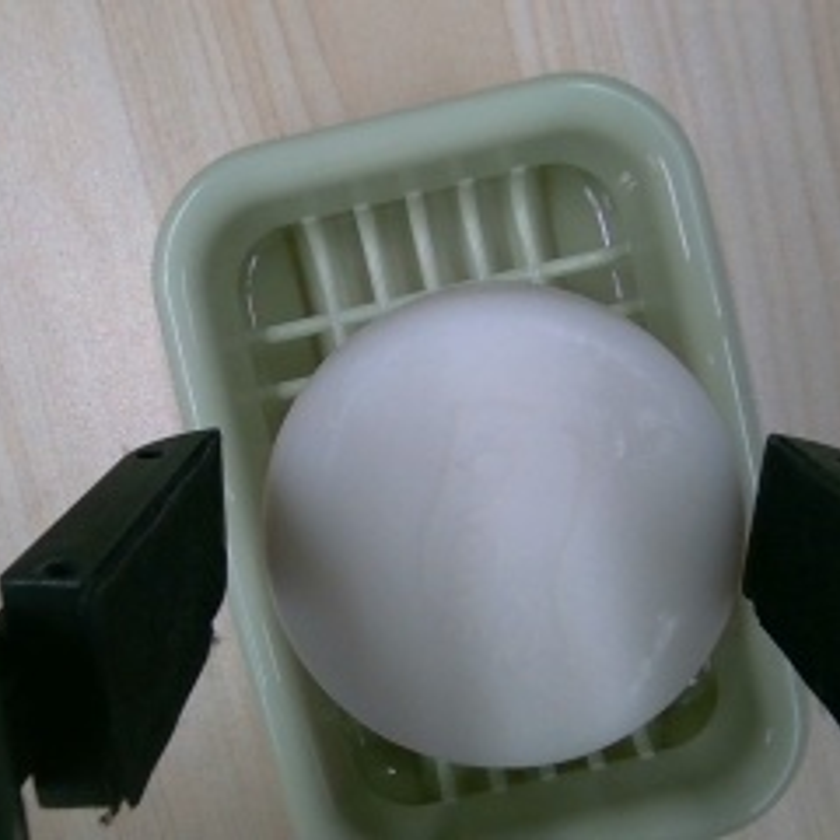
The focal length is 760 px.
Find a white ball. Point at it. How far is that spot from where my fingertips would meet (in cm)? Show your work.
Where the fingertips would meet: pixel (471, 463), depth ≈ 11.2 cm
White ball: pixel (505, 526), depth ≈ 9.5 cm
Ahead = object depth − fingertip depth = 9.5 − 11.2 = -1.7 cm
Right of the fingertips ≈ 0.3 cm
Down from the fingertips ≈ 0.7 cm
Total distance = √(ahead² + right² + down²) = √((-1.7)² + 0.3² + 0.7²) = 1.9 cm
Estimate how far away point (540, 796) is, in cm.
12.8
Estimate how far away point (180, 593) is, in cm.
8.0
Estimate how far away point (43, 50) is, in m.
0.14
